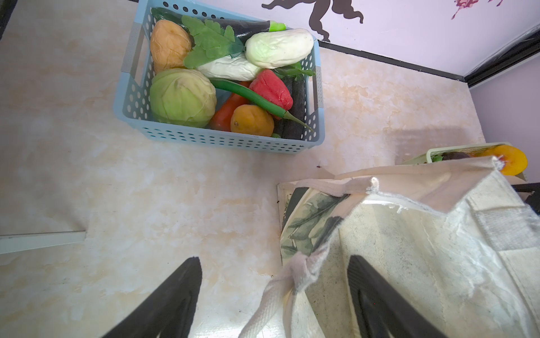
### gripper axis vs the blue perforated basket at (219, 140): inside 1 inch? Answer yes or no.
No

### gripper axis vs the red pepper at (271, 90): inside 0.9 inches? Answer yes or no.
No

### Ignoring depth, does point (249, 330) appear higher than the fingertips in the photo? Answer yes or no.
No

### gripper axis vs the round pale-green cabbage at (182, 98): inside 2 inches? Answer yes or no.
No

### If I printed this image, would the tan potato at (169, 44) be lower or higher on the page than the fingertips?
Higher

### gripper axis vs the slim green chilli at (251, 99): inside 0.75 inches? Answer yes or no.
No

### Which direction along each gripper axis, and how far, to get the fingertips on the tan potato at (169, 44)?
Left: 15.3 centimetres, then up: 10.8 centimetres, then forward: 26.9 centimetres

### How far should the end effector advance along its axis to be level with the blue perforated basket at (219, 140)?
22.3 centimetres

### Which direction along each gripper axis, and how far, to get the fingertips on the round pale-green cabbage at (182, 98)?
Left: 12.1 centimetres, then up: 4.4 centimetres, then forward: 20.7 centimetres

